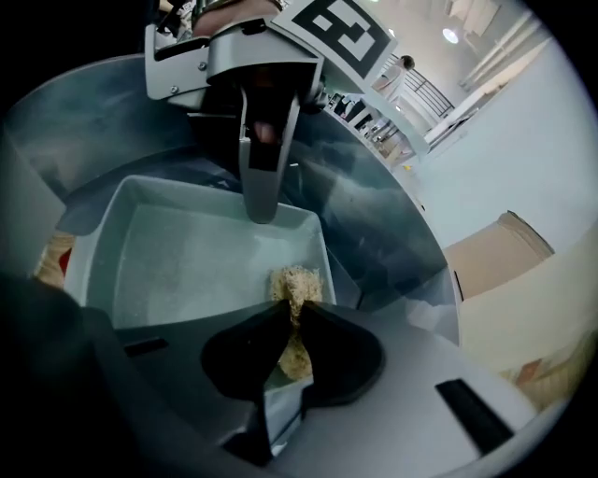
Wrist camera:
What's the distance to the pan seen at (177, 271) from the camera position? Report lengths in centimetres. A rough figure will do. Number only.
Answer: 10
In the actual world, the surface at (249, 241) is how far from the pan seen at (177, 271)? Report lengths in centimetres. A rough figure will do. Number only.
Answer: 7
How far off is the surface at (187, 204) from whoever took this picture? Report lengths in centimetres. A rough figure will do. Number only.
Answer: 11
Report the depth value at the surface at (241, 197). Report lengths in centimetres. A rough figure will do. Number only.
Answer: 12
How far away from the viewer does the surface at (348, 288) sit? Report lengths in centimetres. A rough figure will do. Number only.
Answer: 20
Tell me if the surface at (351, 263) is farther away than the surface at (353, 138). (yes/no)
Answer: yes
